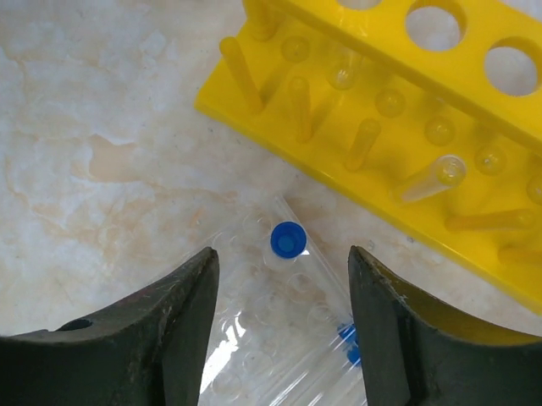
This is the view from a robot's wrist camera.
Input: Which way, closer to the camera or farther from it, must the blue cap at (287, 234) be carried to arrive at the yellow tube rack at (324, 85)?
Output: farther
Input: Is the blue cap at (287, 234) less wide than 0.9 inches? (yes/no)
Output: yes
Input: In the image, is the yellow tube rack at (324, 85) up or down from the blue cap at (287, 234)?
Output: up
